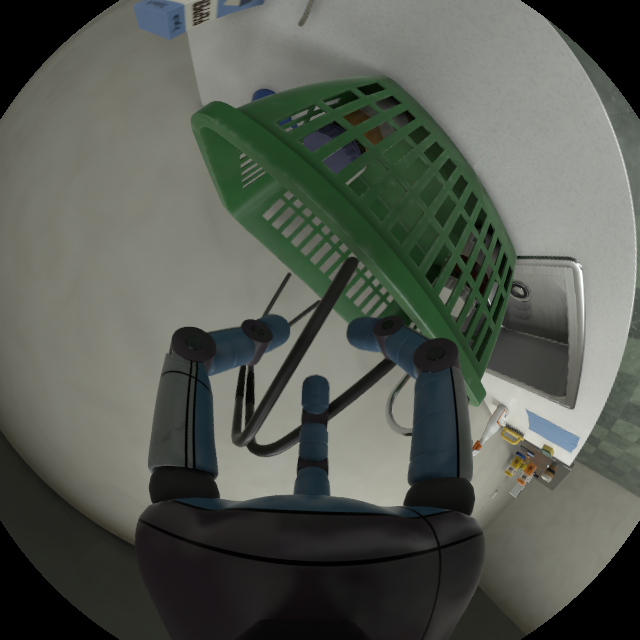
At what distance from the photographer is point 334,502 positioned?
2.7cm

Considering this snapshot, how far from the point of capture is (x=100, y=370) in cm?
45.8

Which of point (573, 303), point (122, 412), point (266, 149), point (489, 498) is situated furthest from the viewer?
point (489, 498)

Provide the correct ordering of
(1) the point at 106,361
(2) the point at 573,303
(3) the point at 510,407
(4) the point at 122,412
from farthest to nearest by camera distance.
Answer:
(3) the point at 510,407
(4) the point at 122,412
(1) the point at 106,361
(2) the point at 573,303

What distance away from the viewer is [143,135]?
1.225ft

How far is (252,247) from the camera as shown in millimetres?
542

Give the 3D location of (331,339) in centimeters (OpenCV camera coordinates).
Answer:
(3.3, 5.5, 64.1)

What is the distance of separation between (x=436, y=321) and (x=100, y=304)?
0.775 meters

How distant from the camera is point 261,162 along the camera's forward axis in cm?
11.6

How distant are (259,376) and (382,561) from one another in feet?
2.052

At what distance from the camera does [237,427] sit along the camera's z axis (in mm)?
176

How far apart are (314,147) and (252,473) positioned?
0.887 m

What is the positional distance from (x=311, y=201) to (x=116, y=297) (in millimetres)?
650

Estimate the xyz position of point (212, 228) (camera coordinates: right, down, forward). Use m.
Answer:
(-0.274, -0.234, 0.504)

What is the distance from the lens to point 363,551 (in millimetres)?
17

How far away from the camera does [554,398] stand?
0.376m

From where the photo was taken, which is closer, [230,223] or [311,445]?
[311,445]

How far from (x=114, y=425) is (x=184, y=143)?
3.015 ft

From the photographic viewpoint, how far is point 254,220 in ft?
1.212

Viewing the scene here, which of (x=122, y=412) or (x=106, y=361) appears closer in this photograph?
(x=106, y=361)

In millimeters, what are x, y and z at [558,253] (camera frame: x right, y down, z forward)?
(324, -90, 176)

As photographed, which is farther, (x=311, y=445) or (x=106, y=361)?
(x=106, y=361)

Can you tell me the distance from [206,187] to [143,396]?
625mm
